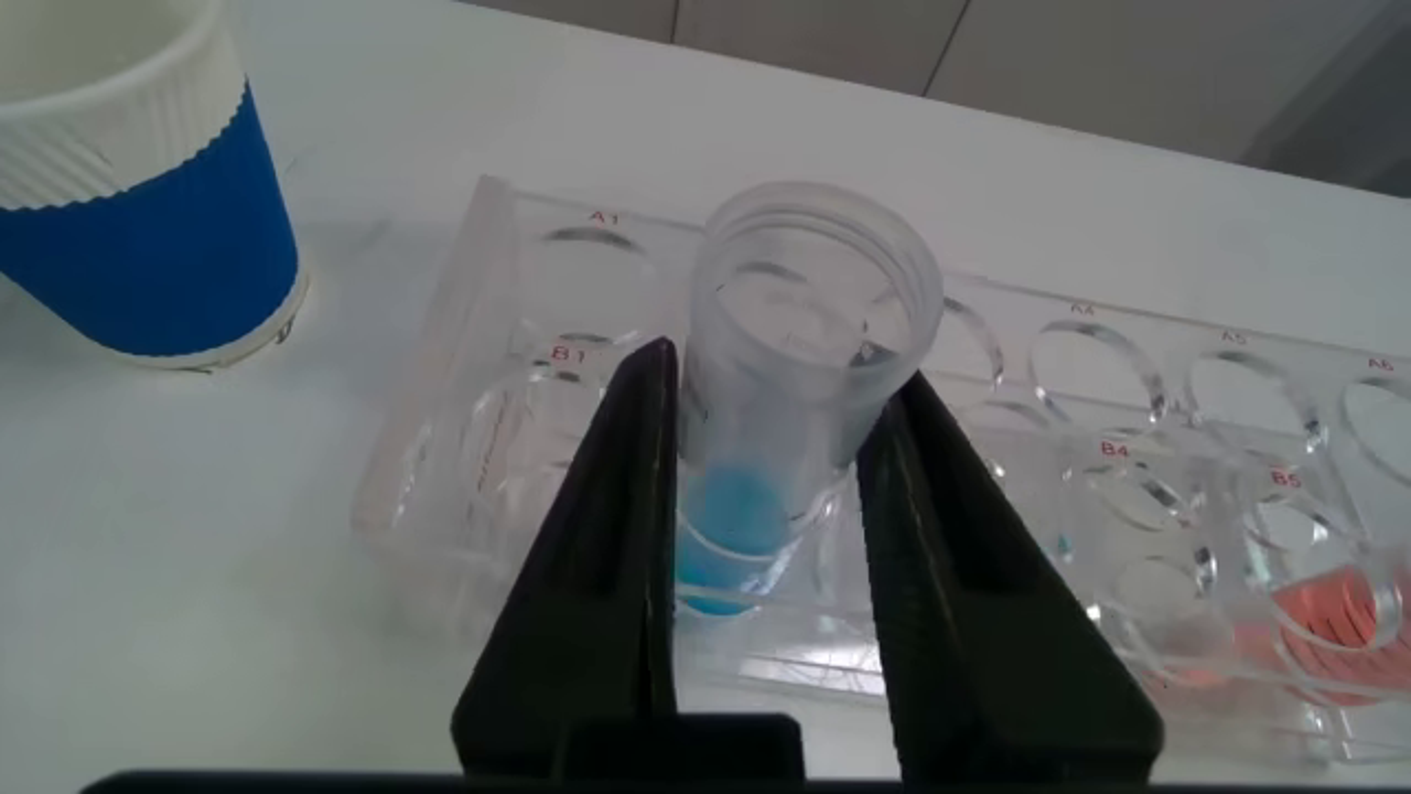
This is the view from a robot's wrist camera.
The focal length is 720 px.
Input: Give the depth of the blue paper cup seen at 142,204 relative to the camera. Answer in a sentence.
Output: I'd say 14.3cm.
